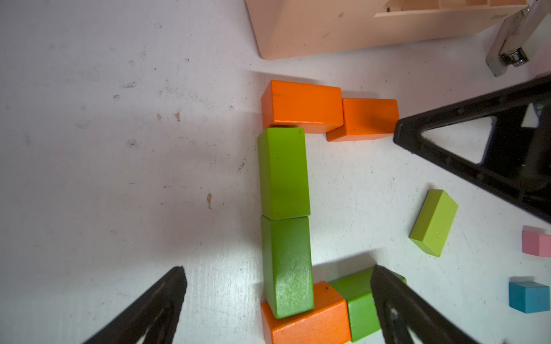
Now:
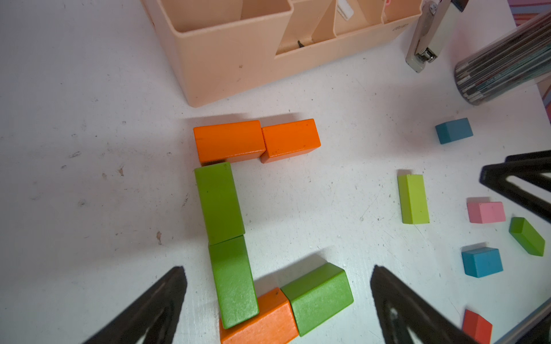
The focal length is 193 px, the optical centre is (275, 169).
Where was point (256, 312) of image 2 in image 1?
[311, 306]
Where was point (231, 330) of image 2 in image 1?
[284, 320]
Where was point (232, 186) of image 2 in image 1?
[304, 157]
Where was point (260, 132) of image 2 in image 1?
[340, 102]
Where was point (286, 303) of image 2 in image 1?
[342, 302]
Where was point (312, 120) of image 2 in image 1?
[395, 101]
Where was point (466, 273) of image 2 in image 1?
[511, 305]
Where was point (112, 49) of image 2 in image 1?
out of view
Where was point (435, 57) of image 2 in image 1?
[525, 61]
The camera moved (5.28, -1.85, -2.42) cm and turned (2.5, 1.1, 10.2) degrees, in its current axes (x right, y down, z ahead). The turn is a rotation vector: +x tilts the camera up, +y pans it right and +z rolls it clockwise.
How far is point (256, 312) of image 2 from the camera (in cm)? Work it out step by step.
Same point in image 1: (311, 306)
Lens distortion: small, but non-square pixels can throw off triangulation
Estimated depth ≈ 15.2 cm
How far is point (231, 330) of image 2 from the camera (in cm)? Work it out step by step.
Same point in image 1: (284, 320)
Lens distortion: small, but non-square pixels can throw off triangulation
Estimated depth ≈ 14.8 cm
